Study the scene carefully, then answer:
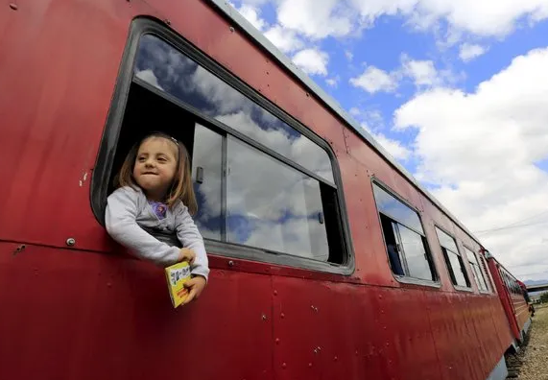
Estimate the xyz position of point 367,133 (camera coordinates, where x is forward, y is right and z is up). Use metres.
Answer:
(3.28, 0.86, 0.52)

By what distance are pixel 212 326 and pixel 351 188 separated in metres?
1.68

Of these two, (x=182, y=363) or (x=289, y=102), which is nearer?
(x=182, y=363)

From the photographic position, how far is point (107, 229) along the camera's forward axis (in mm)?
1008

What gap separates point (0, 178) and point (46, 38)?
1.52 feet

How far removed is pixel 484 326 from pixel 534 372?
3627mm

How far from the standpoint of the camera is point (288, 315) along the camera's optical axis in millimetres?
1654

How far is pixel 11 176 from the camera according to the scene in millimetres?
870

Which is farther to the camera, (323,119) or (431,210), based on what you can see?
(431,210)

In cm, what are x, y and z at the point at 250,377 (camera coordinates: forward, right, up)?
(138, -9, -73)

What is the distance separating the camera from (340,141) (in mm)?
2725

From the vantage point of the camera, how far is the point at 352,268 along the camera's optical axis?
2.30 metres

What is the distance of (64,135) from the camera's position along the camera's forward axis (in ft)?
3.32

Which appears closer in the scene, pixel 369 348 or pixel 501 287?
pixel 369 348

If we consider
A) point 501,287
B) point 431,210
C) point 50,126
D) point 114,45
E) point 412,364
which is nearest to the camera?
point 50,126

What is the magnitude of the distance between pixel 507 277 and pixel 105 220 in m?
15.7

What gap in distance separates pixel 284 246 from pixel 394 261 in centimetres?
158

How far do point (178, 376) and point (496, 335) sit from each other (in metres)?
7.81

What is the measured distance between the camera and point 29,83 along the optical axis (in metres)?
0.96

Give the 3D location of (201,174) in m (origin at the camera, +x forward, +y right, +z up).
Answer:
(1.56, -0.33, 0.07)

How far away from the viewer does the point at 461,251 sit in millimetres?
6313

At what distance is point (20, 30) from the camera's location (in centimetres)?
97

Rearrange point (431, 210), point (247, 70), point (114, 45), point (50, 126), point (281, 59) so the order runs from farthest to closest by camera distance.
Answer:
point (431, 210) > point (281, 59) > point (247, 70) > point (114, 45) > point (50, 126)
